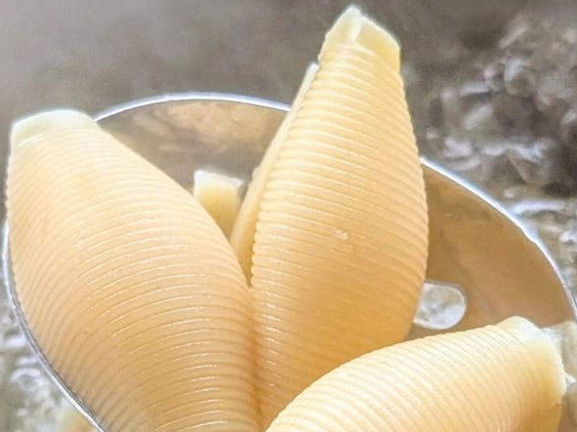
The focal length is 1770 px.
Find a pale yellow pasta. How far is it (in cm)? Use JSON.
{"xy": [336, 218], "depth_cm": 22.2}
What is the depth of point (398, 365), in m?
0.21
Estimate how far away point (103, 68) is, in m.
0.29
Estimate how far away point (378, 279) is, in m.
0.23
